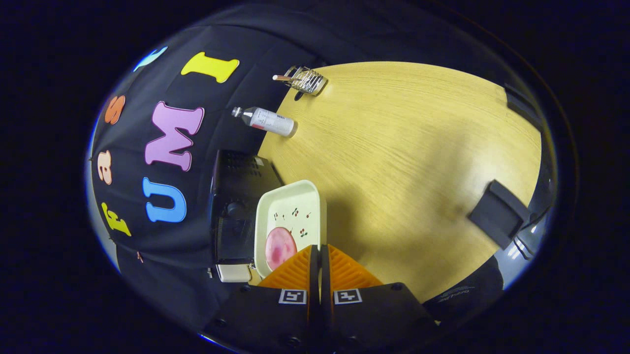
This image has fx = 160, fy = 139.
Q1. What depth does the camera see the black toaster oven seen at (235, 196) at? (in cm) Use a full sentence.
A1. Looking through the camera, the black toaster oven seen at (235, 196) is about 28.3 centimetres away.

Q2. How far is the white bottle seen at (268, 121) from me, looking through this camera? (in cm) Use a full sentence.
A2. Looking through the camera, the white bottle seen at (268, 121) is about 39.5 centimetres away.

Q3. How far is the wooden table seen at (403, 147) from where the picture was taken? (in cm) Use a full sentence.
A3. Seen from the camera, the wooden table seen at (403, 147) lies at a depth of 20.8 centimetres.

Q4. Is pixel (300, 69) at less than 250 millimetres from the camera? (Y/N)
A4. N.

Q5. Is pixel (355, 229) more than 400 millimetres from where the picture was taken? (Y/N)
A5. N.

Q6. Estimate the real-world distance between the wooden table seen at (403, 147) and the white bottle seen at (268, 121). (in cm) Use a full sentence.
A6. Measured in 3D, the distance from the wooden table seen at (403, 147) to the white bottle seen at (268, 121) is 34.9 centimetres.

